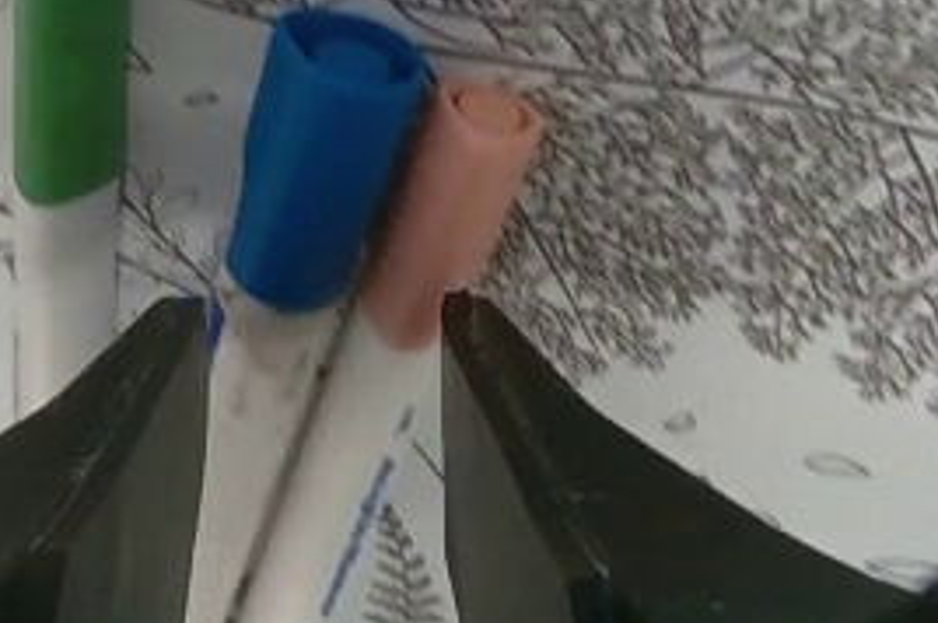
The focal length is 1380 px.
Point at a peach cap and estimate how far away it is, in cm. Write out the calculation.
Location: (467, 159)
Opposite edges: (397, 195), (500, 239)
Size in the image = √((500 - 397)² + (239 - 195)²) = 112 px
Real size ≈ 1.2 cm
Depth = focal length × real size / size in the image = 1380 × 1.2 / 112 = 14.8 cm
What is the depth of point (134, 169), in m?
0.167
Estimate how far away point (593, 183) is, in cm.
15.4
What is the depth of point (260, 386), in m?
0.173
